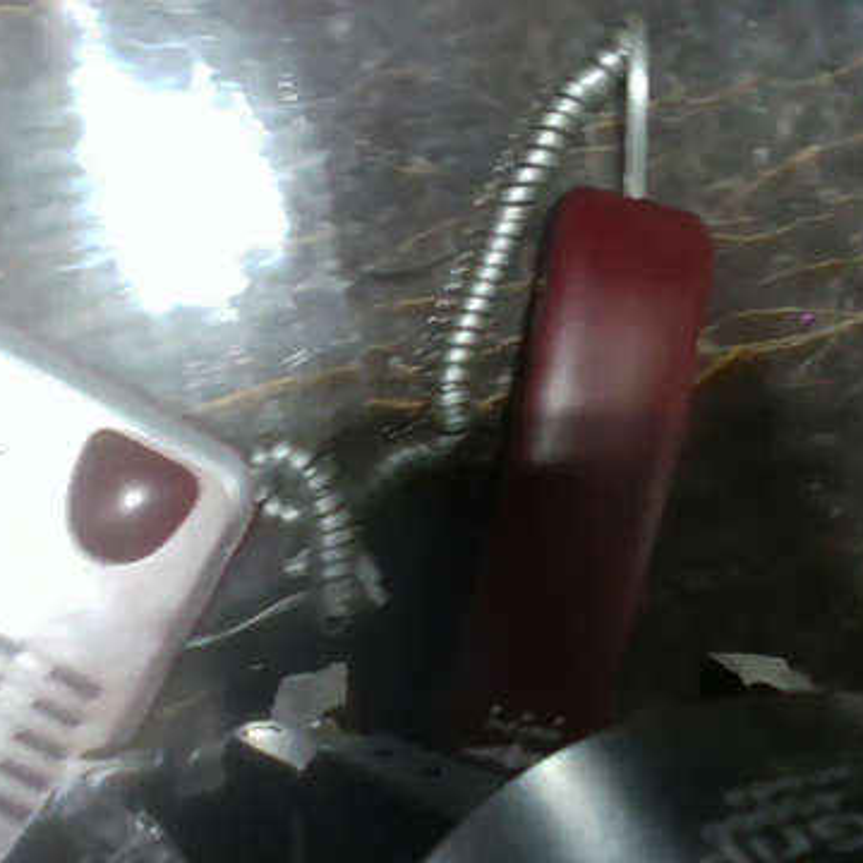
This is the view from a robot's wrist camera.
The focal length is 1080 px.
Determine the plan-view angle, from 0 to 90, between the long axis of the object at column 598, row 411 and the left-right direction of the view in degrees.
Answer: approximately 76 deg
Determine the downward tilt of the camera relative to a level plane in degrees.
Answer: approximately 78 deg
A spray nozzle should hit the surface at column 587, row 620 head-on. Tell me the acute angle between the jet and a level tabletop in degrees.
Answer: approximately 88 deg
